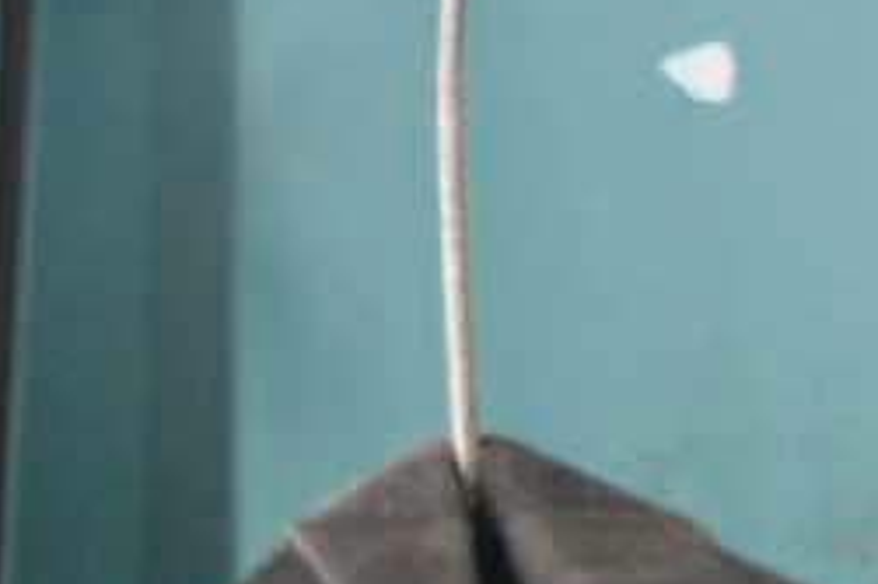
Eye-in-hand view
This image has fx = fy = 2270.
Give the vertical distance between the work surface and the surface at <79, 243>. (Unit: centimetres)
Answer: 0.0 centimeters
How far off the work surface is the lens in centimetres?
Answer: 26.9 centimeters
